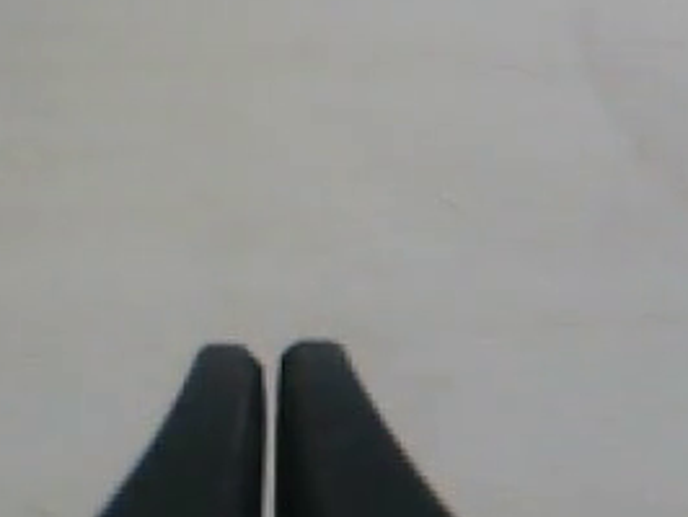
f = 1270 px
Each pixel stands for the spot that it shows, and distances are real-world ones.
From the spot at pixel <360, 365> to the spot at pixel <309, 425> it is 25.8 cm.
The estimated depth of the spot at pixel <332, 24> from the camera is 48.7 cm.
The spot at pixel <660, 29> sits 48.5 cm from the camera.
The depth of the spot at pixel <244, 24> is 48.6 cm.
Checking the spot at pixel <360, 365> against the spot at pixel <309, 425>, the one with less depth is the spot at pixel <309, 425>.
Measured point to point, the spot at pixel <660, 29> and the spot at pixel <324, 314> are 19.8 cm apart.
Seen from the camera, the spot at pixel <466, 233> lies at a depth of 39.8 cm.
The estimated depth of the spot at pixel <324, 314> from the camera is 37.2 cm.
